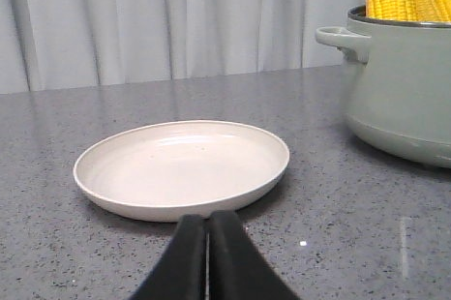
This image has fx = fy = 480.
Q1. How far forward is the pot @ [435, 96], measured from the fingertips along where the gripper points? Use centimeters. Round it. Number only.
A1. 27

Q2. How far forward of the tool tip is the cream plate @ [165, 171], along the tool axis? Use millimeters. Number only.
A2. 311

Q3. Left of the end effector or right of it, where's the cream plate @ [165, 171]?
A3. left

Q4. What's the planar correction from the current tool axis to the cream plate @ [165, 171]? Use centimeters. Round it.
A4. 3 left and 14 down

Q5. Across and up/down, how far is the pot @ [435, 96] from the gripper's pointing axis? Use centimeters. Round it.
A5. 19 right and 5 down

